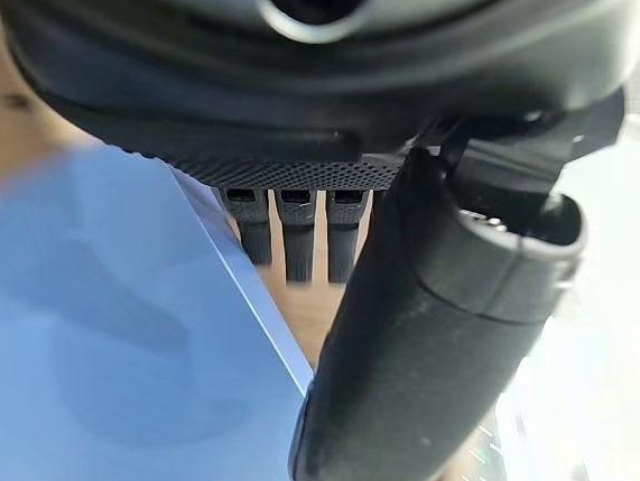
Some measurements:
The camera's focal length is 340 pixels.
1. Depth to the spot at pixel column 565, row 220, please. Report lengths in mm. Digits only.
60
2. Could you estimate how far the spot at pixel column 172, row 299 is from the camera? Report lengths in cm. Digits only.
15.2
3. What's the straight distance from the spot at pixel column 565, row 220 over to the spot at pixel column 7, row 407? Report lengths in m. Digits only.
0.219
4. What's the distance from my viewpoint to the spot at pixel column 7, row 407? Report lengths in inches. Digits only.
6.0
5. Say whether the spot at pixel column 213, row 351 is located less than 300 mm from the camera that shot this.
yes
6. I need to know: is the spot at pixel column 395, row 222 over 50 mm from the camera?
yes
